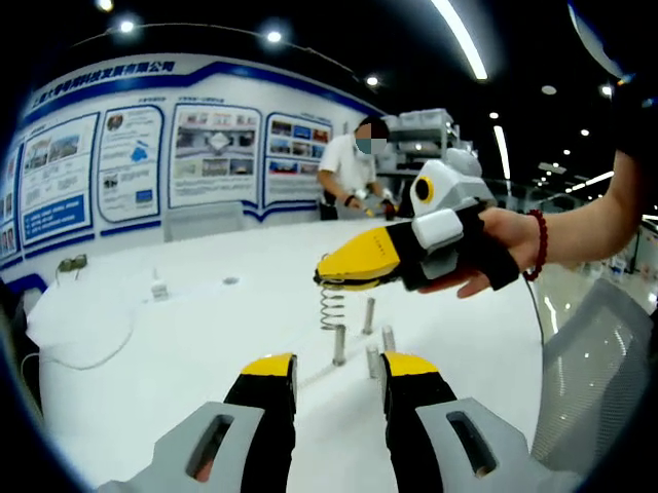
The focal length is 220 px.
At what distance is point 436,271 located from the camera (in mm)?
137

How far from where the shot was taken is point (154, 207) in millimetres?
1464

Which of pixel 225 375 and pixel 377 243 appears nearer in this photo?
pixel 377 243

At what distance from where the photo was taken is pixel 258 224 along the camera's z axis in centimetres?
231.7

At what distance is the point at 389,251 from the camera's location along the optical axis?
0.125m

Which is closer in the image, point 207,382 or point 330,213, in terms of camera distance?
point 207,382

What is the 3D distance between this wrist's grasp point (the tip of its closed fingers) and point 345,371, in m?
0.147

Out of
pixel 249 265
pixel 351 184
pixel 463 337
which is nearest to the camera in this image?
pixel 463 337

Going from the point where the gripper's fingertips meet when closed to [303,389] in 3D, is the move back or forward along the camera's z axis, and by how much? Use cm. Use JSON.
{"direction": "forward", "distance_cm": 8.8}

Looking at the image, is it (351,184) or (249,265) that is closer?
(249,265)

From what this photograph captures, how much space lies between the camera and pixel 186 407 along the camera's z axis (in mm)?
145

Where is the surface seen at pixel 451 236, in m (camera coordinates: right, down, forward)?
(0.073, -0.009, 0.120)

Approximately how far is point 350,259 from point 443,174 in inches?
4.90

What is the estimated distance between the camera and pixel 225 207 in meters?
1.002

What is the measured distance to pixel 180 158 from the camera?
4.960ft

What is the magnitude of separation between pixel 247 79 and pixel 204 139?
0.838 metres

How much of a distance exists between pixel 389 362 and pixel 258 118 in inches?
98.59

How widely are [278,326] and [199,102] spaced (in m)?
2.266

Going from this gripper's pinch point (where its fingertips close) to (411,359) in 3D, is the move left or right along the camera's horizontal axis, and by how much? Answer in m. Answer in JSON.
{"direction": "right", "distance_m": 0.033}

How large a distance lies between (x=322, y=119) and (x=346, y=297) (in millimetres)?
2769

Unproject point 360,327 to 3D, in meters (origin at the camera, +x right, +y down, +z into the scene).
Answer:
(0.042, 0.118, 0.327)

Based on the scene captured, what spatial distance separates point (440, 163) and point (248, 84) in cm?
250.8

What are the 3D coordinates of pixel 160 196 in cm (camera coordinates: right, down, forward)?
(-157.5, -50.3, 148.2)

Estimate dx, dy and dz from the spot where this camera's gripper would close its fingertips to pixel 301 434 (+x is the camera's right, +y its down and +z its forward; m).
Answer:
(-0.033, 0.110, 0.031)

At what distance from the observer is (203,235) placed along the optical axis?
93.5 cm

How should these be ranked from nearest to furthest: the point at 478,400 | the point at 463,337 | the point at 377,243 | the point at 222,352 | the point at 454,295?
1. the point at 377,243
2. the point at 478,400
3. the point at 222,352
4. the point at 463,337
5. the point at 454,295

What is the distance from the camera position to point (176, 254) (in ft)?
2.066
